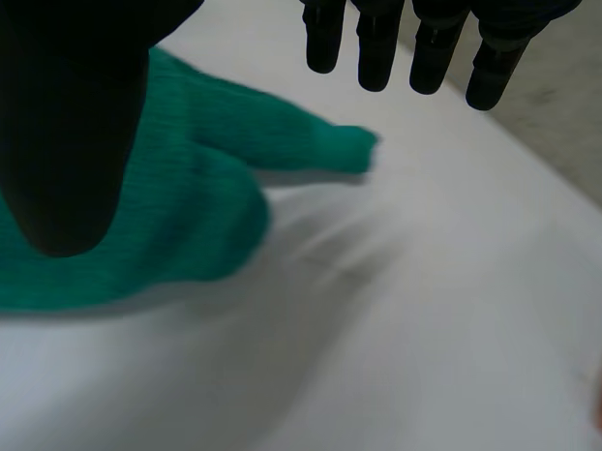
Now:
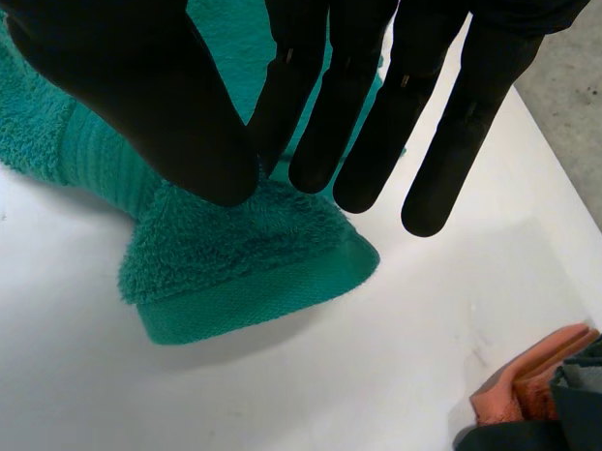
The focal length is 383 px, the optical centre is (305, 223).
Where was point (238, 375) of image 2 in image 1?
out of view
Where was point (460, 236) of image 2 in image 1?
[507, 263]
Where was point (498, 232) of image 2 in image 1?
[532, 245]
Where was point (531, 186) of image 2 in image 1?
[532, 190]
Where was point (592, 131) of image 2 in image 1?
[558, 124]
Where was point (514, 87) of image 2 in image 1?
hidden
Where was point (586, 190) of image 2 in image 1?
[572, 175]
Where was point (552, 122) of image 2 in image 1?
[519, 126]
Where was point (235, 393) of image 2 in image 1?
out of view
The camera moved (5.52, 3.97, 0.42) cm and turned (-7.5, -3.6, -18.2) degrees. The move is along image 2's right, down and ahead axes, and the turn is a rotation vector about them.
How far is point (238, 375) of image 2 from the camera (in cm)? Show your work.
Same point in image 1: out of view, so can't triangulate
Estimated depth ≈ 18.7 cm
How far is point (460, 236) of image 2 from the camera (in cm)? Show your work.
Same point in image 1: (507, 263)
Lens distortion: small
Corrected for the turn = (507, 263) rotated by (7.5, 3.6, 18.2) degrees = (519, 280)
Parallax in x = 519 − 460 = 59 px
Pixels from centre = 519 − 305 = 214 px
Depth = (focal length × move right − pixels from centre × move ahead) ÷ parallax = (383 × 5.52 − 214 × 0.42) ÷ 59 = (2114.16 − 89.88) ÷ 59 = 2024.28 ÷ 59 = 34.3 cm
